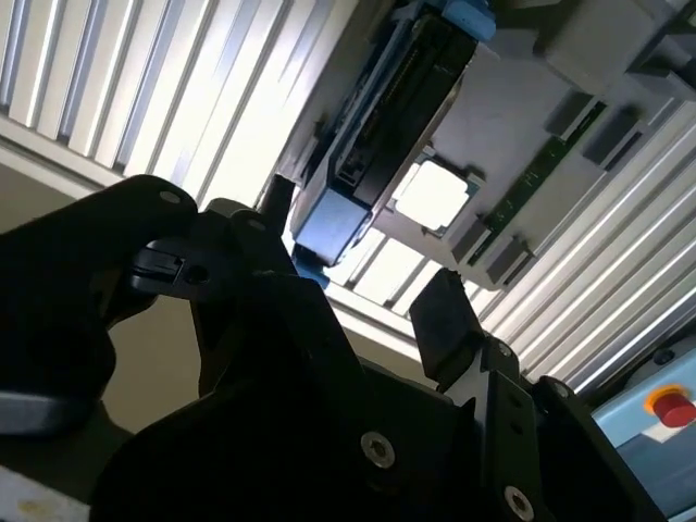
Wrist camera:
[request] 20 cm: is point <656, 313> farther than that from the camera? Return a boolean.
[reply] True
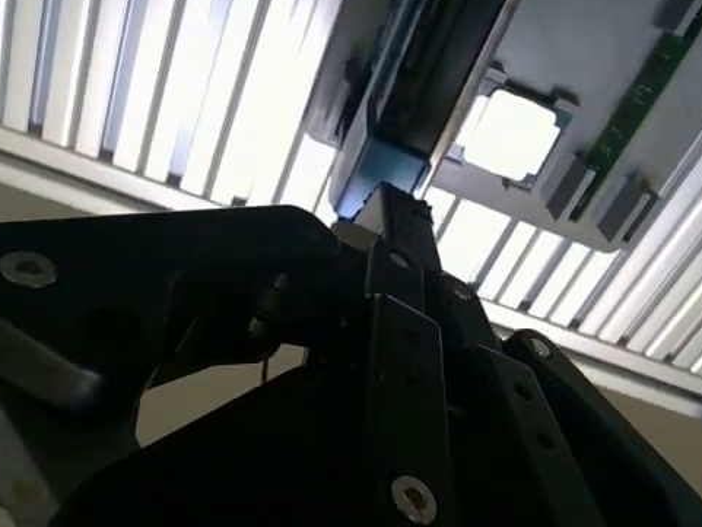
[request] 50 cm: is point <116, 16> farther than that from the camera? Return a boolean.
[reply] False
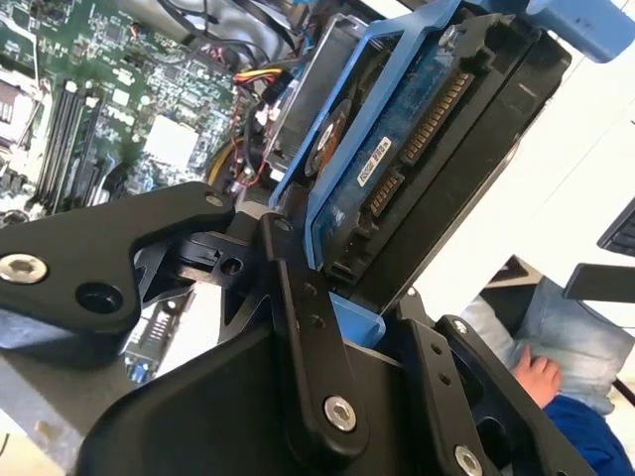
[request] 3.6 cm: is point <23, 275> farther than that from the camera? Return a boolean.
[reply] True
